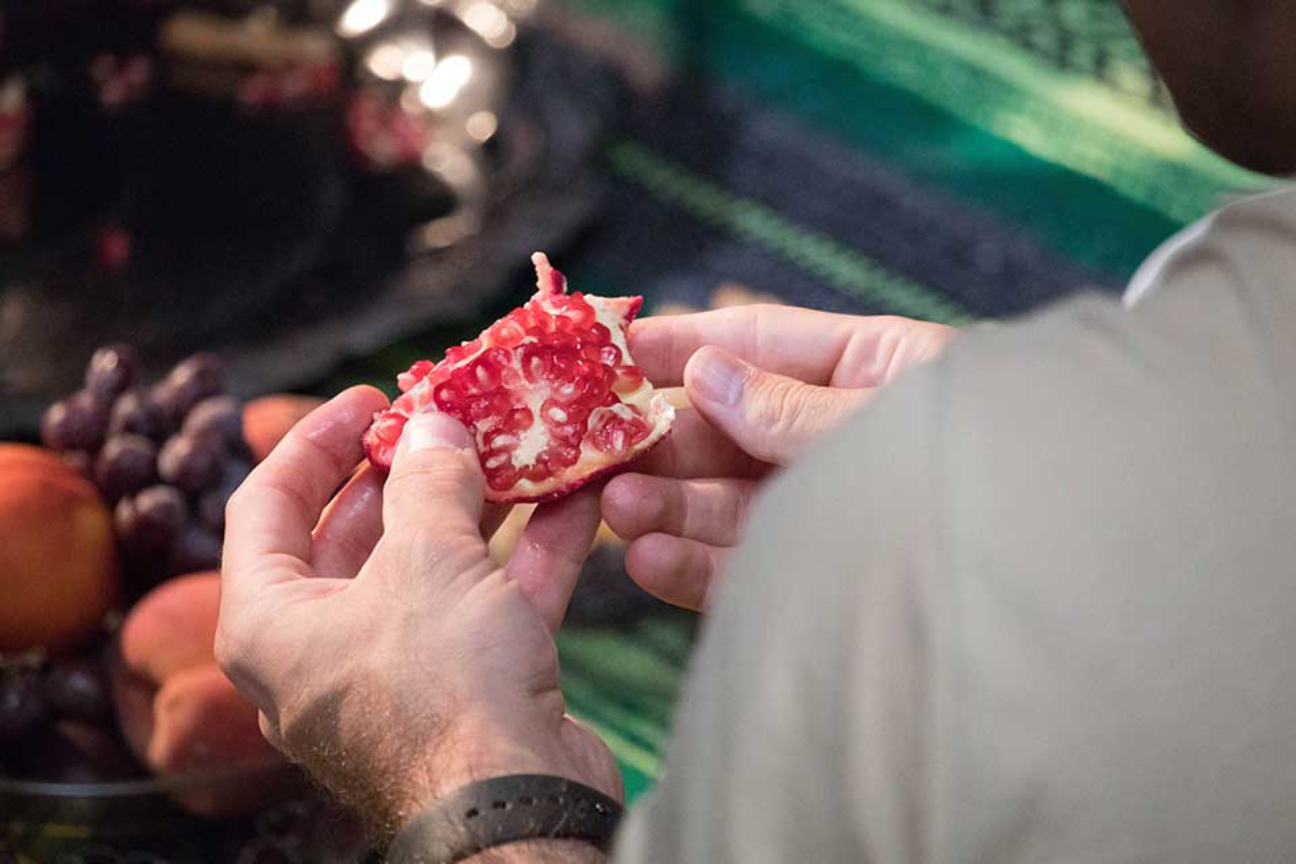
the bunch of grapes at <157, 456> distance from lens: 27.0 inches
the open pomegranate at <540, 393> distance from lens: 25.3 inches
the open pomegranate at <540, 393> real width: 3.1 inches
